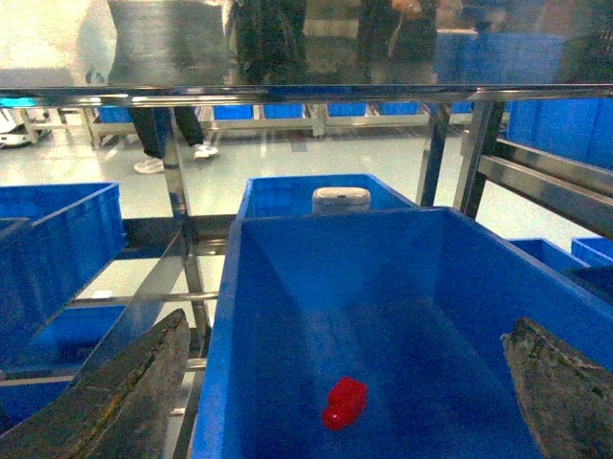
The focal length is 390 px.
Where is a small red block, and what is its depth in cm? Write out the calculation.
Location: (345, 403)
Edges: (332, 430), (356, 381)
Span in the image = sqrt((356 - 332)^2 + (430 - 381)^2) = 55 px
Actual span: about 6.0 cm
Depth = focal length * actual span / span in the image = 390 * 6.0 / 55 = 42.5 cm
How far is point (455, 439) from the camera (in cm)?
41.6
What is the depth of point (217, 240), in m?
1.063
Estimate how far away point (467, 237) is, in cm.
56.2
